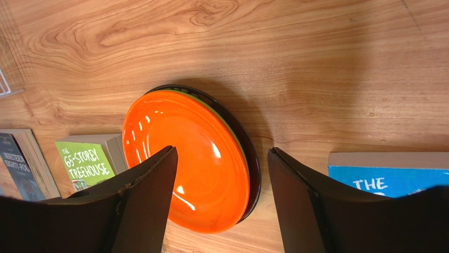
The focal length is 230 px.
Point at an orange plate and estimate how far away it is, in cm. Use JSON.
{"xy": [169, 119], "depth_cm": 21.4}
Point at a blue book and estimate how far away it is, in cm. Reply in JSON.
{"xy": [393, 175], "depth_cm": 14.3}
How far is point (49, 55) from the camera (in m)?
0.31
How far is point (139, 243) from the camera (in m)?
0.09
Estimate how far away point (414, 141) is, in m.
0.15
